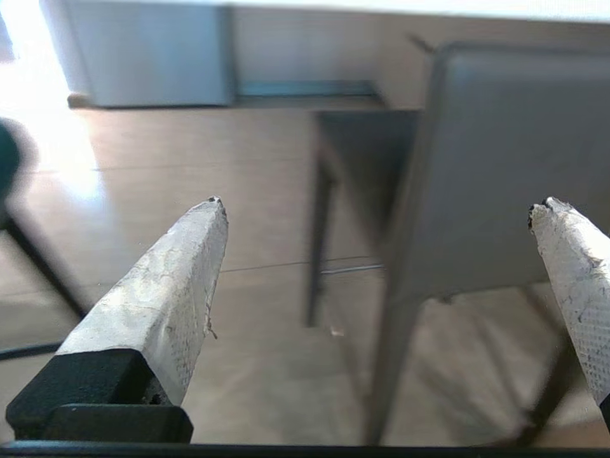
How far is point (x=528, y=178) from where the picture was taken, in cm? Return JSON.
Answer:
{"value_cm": 35.3}
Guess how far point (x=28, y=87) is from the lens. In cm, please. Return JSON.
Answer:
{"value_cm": 202.9}
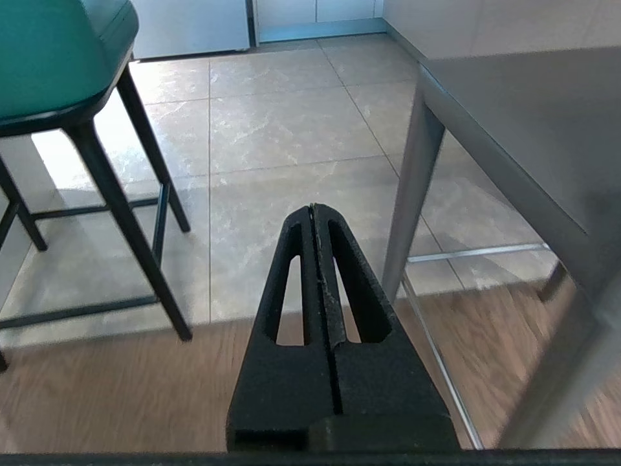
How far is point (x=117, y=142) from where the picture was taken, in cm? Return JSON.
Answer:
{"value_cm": 149.3}
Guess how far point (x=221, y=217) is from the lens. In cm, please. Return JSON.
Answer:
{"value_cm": 118.1}
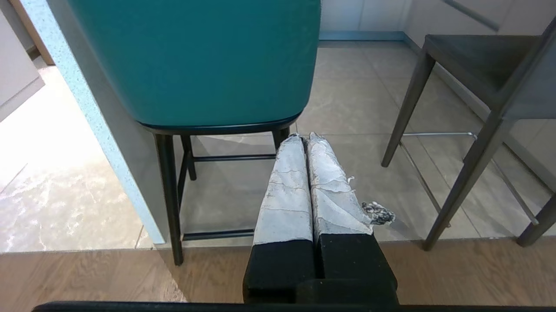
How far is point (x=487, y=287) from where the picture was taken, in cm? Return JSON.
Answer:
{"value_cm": 86.1}
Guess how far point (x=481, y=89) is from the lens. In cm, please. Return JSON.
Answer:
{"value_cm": 66.5}
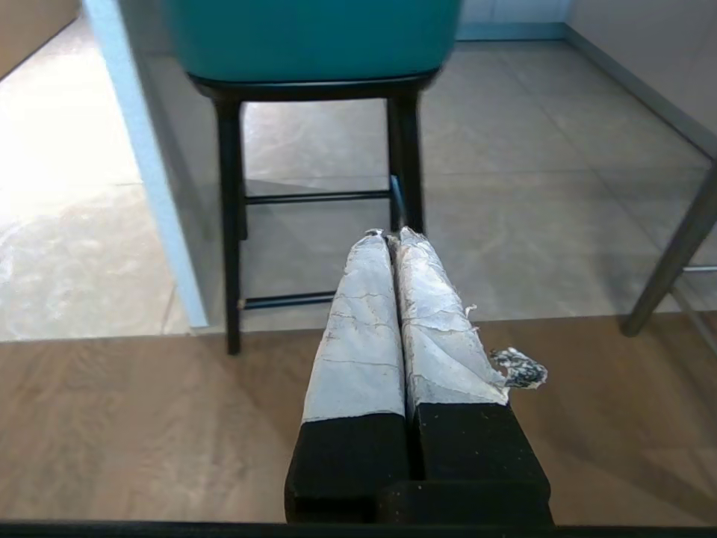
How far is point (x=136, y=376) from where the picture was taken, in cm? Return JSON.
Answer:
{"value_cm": 91.8}
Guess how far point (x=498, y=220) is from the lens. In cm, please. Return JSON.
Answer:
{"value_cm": 130.9}
